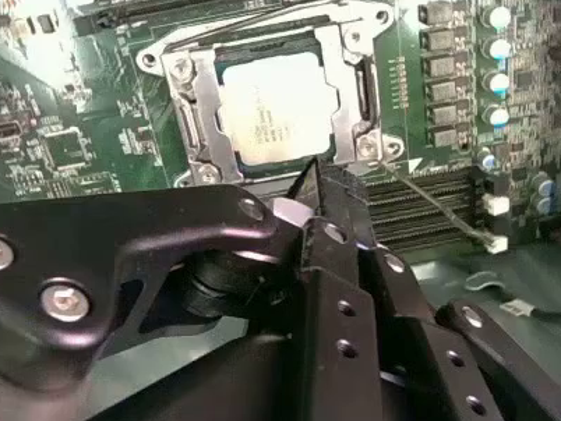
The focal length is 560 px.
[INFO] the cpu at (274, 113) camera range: 22.9 centimeters
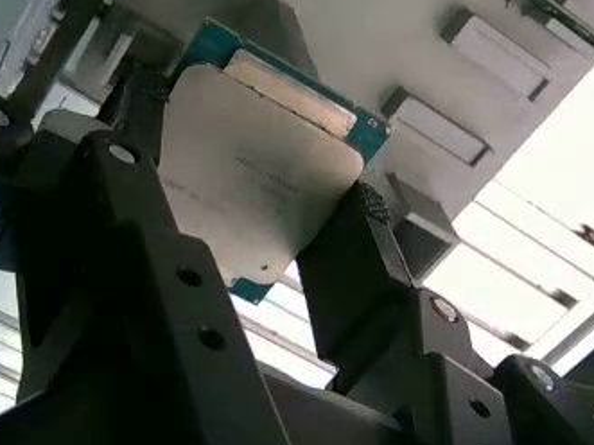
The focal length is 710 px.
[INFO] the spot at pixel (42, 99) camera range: 33.7 centimeters
